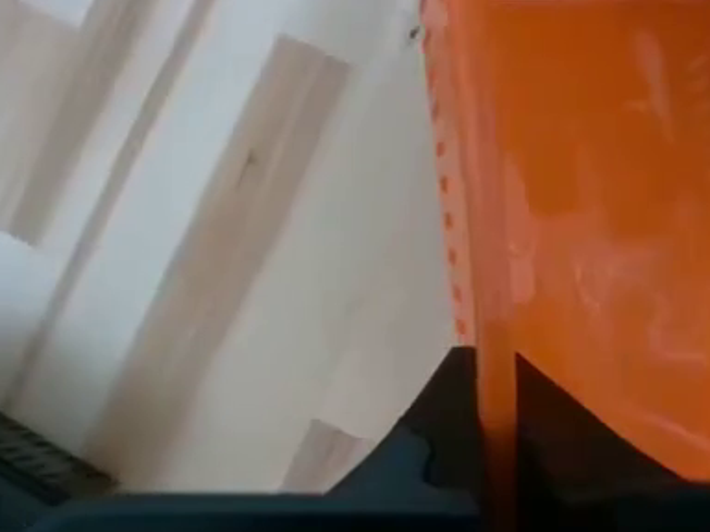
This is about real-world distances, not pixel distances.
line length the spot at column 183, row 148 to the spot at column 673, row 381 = 23.0 cm
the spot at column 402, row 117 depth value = 27.4 cm
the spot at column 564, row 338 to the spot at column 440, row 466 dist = 14.5 cm
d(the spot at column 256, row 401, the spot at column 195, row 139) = 12.4 cm
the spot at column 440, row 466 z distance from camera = 6.2 cm
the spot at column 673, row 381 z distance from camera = 19.5 cm
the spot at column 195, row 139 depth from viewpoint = 28.6 cm
